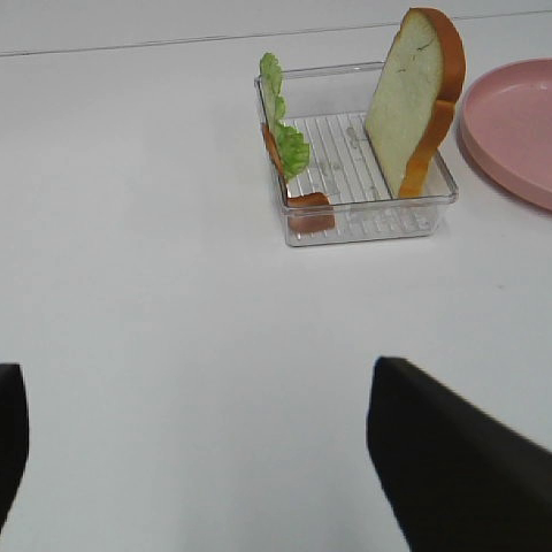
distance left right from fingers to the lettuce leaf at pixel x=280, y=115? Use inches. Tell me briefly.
Roughly 3.0 inches right.
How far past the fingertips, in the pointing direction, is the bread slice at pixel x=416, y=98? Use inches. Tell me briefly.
About 14.0 inches along the axis.
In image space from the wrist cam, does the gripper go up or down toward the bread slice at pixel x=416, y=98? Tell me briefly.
Up, as the camera sees it.
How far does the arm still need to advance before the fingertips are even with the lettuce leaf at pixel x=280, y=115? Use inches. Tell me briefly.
Roughly 14.9 inches.
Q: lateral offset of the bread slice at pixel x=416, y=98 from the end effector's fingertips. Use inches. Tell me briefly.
Maybe 7.0 inches right.
